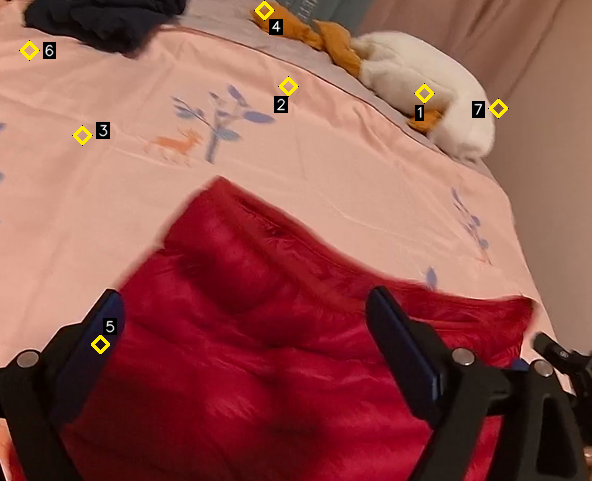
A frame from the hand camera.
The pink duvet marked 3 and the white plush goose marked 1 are 30 inches apart.
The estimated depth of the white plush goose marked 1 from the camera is 28 inches.
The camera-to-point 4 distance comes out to 28 inches.
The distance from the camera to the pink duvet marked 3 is 11 inches.
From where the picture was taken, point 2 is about 22 inches away.
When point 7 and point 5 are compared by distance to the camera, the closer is point 5.
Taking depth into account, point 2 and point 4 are 15 inches apart.
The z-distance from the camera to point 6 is 12 inches.
